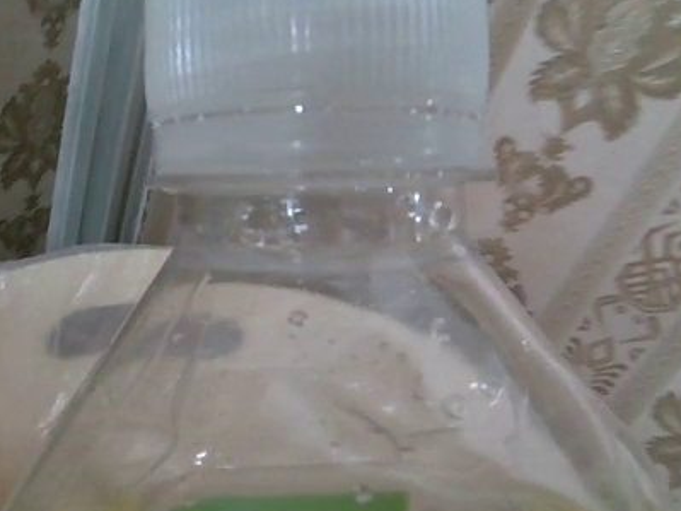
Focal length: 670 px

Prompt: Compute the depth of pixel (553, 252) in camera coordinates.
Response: about 326 mm

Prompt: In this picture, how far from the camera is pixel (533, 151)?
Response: about 313 mm

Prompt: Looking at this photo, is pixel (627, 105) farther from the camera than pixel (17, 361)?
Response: yes

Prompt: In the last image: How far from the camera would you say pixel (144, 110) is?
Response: about 373 mm

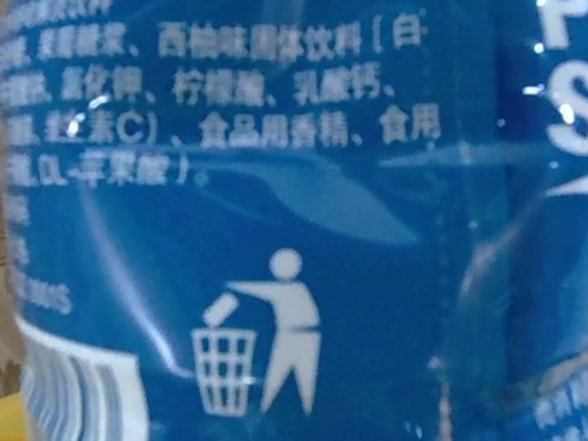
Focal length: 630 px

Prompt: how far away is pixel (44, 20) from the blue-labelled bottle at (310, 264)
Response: about 36 mm

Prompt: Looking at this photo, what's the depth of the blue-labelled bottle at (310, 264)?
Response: about 54 mm

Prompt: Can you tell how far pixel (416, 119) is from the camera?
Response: about 55 mm

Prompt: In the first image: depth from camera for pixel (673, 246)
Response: about 303 mm

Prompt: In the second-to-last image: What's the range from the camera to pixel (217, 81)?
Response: about 102 mm

